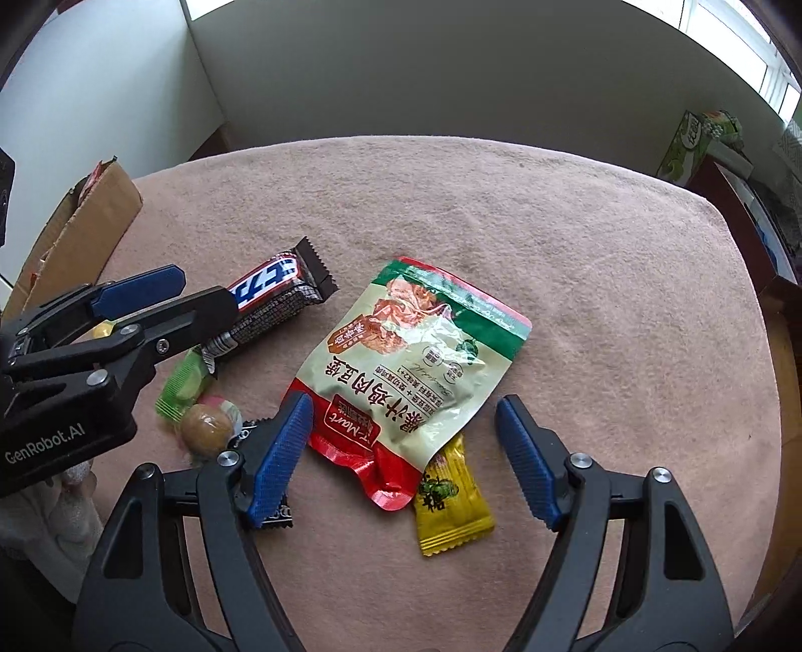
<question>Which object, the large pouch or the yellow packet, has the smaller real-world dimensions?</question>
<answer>yellow packet</answer>
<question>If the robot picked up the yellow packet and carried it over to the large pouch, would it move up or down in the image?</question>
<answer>up</answer>
